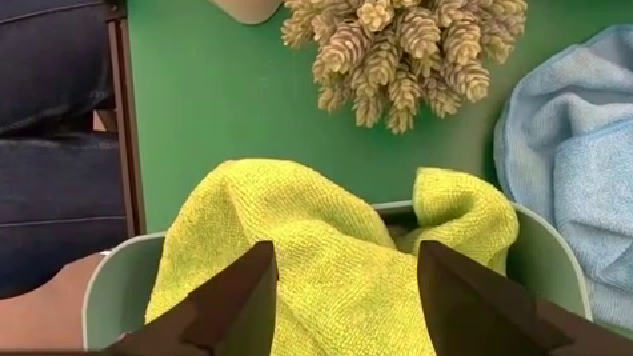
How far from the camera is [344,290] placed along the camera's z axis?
0.20 meters

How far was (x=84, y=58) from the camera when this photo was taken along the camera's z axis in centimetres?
56.7

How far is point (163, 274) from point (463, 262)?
0.633ft

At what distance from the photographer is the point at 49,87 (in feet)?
1.85

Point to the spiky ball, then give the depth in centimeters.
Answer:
(409, 23), 22.1 centimeters

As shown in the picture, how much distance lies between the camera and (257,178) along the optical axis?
0.21 m

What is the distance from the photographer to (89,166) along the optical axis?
0.57 meters

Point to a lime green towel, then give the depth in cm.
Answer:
(283,216), 20.9 cm

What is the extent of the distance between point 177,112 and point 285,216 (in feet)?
0.72

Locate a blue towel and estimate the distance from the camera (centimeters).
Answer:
[631, 178], 28.6 centimeters

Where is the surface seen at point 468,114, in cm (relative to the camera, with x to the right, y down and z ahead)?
(11.6, -4.9, 33.4)

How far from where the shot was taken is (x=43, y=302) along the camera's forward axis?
4.030 feet

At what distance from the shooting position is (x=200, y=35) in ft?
1.26

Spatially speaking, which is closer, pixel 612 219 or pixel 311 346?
pixel 311 346

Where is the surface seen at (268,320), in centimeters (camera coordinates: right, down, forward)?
(-1.0, 3.0, 8.9)

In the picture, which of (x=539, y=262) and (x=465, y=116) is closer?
(x=539, y=262)

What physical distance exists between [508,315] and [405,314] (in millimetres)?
137

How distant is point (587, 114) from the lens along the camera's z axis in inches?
11.56

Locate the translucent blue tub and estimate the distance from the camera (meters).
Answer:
[545, 263], 0.223 meters

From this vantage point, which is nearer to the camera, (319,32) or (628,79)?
(319,32)

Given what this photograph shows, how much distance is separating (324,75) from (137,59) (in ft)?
0.73
